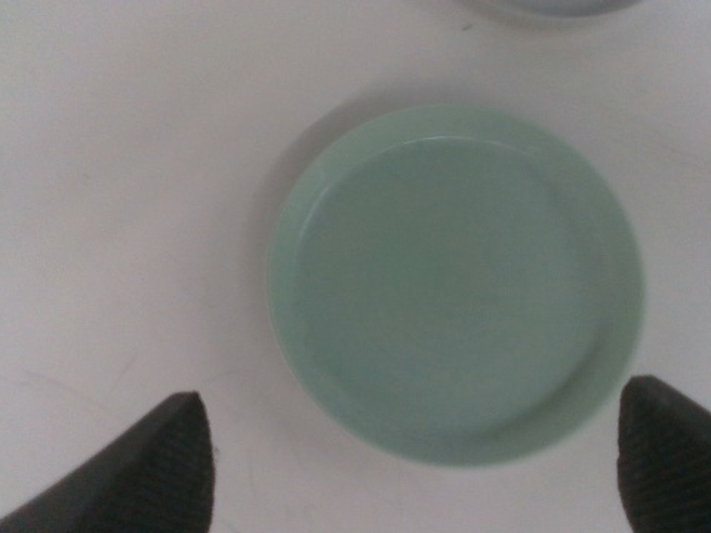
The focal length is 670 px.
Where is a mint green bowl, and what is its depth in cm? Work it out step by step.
Position in the image: (458, 282)
Edges: (268, 286), (643, 286)
Size in the image = 643 - 268 = 375 px
Real size ≈ 20.0 cm
Depth = focal length * real size / size in the image = 670 * 20.0 / 375 = 35.7 cm
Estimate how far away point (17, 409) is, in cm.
30.7
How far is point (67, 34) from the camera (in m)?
0.376
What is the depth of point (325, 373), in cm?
32.6
